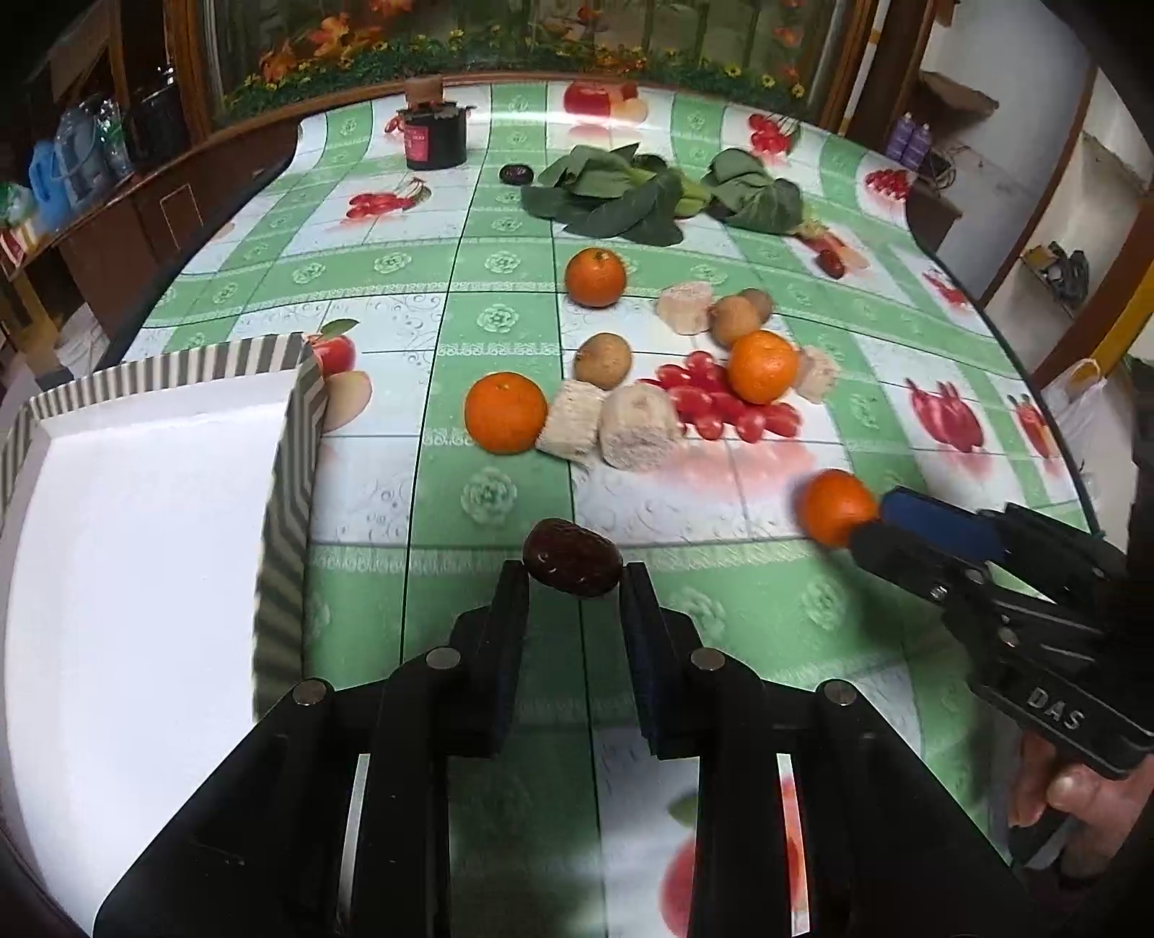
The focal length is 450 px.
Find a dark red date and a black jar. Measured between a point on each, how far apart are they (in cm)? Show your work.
Dark red date: pixel (572, 567), depth ≈ 11.7 cm
Black jar: pixel (435, 136), depth ≈ 29.2 cm
Difference in the image plane ≈ 33.8 cm
Depth difference = 29.2 - 11.7 = 17.5 cm
Distance = √(difference in the image plane² + depth difference²) = √(33.8² + 17.5²) = 38.1 cm
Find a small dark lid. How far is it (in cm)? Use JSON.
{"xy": [516, 174], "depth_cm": 29.5}
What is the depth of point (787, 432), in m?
0.19
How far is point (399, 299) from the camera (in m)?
0.22
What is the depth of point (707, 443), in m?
0.18
